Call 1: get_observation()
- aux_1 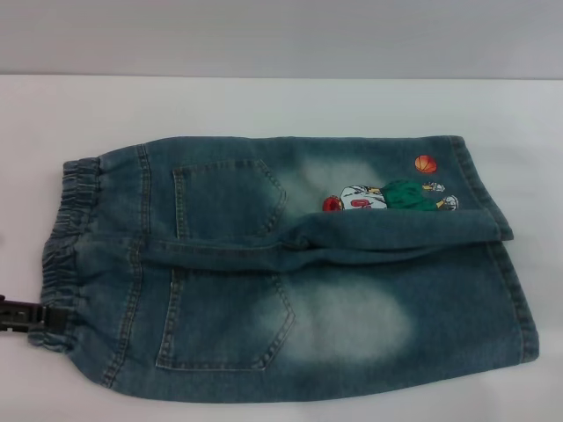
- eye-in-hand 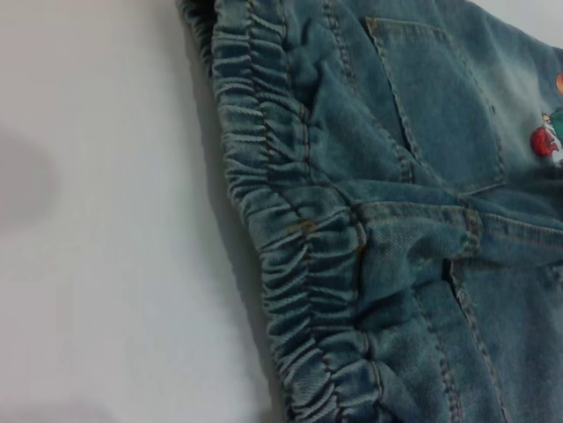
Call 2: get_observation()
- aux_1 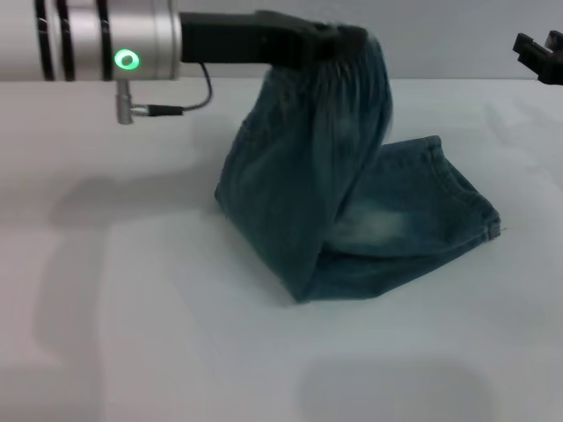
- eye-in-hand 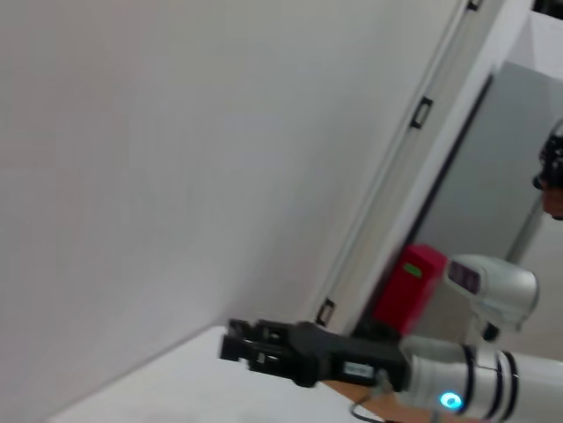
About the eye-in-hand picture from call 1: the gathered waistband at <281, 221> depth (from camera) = 9.0 in.
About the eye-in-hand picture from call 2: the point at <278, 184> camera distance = 29.1 in.
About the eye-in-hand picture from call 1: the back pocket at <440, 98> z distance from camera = 14.6 in.
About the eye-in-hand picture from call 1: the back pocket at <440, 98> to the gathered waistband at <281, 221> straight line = 7.8 in.
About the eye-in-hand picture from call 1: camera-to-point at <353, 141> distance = 11.1 in.
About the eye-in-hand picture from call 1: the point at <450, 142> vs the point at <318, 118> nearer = The point at <318, 118>.
